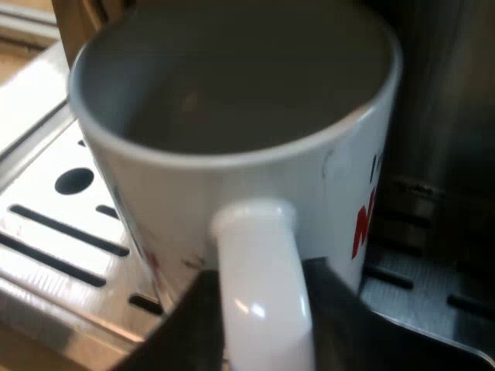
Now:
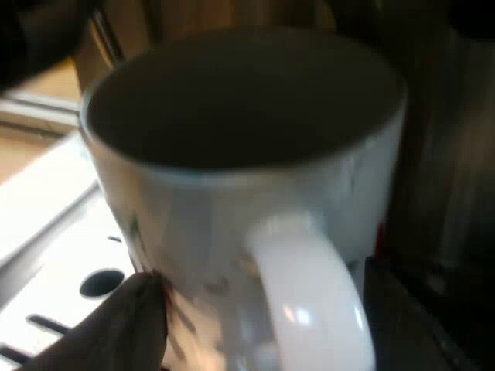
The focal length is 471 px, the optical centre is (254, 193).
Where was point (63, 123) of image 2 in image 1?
[46, 36]
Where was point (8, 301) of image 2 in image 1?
out of view
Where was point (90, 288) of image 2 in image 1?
[64, 186]
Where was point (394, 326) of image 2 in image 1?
on the gripper
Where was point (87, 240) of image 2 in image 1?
[62, 145]
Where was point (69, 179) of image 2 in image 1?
[49, 90]
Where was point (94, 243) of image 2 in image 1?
[69, 148]
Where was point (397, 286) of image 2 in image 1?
on the gripper
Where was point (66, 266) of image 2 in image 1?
[43, 166]
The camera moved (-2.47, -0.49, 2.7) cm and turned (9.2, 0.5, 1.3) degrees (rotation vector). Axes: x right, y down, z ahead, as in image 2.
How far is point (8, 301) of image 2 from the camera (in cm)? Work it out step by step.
Match in image 1: out of view, so can't triangulate
Depth by eye ≈ 19.7 cm
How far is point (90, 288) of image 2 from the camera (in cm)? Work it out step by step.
Match in image 1: (64, 186)
Lens distortion: small
With the camera's turn undone = (64, 186) rotated by (-9.2, -0.5, -1.3) degrees = (58, 267)
Parallax in x = 58 - 90 = -32 px
Pixels from centre = 58 - 254 = -196 px
Depth = (focal length × move right - pixels from centre × move ahead) / parallax = (471 × (-2.47) - (-196) × 2.7) / (-32) = (-1163.37 - (-529.2)) / (-32) = -634.17 / (-32) = 19.8 cm
